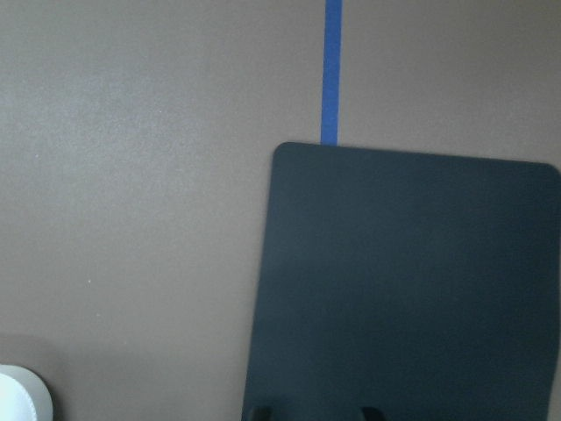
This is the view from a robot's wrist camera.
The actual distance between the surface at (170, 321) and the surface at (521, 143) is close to twenty-three centimetres.
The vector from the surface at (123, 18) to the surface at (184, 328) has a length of twenty centimetres.
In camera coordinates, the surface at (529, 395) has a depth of twenty-two centimetres.
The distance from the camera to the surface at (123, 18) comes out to twenty-five centimetres.
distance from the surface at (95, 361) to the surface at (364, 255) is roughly seventeen centimetres
